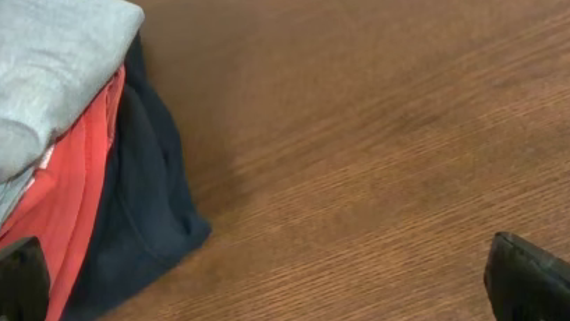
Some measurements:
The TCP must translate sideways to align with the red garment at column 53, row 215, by 4.0in to the left.
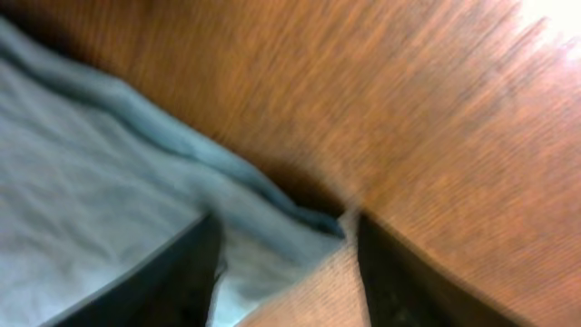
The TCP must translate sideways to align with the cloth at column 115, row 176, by 2.0in to the left.
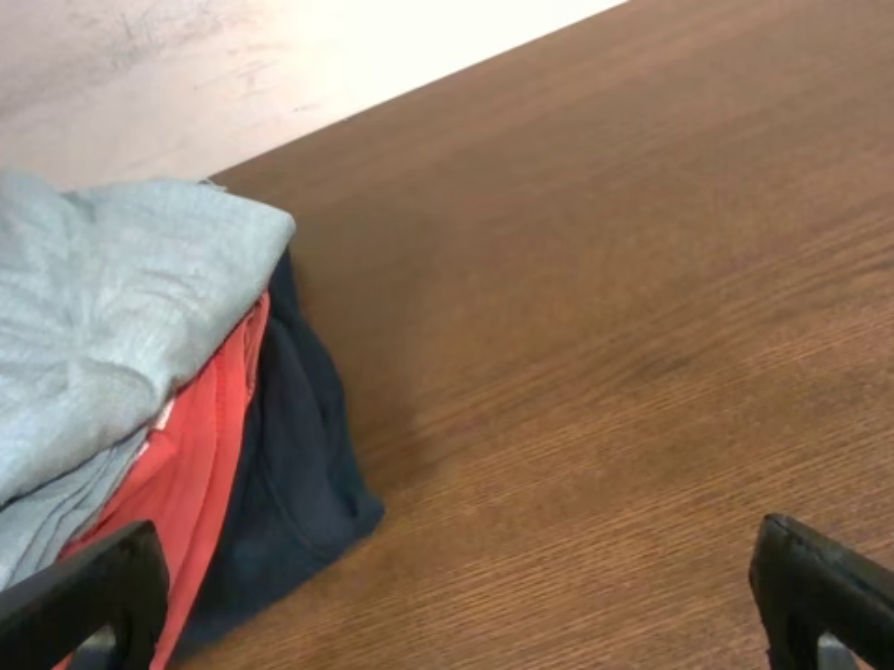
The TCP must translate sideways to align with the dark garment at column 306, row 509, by 2.3in to the left.
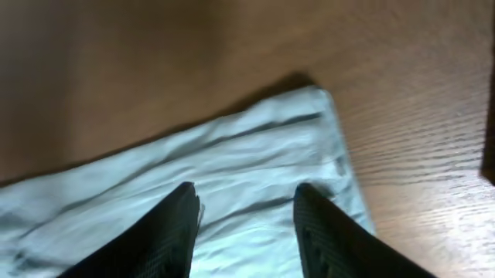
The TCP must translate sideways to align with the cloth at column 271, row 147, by 0.8in to the right.
